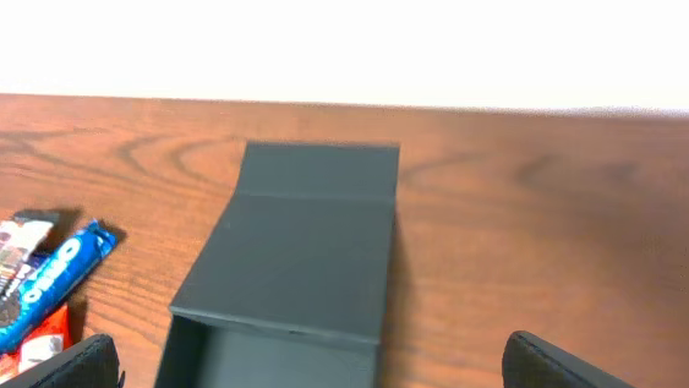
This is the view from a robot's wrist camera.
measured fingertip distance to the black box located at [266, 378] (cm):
35.0
